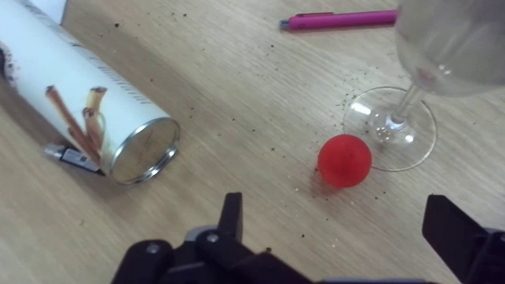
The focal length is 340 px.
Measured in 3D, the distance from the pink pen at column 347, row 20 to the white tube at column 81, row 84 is 24.8 cm.
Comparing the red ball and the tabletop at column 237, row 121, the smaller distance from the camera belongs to the red ball.
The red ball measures 4.2 cm across.
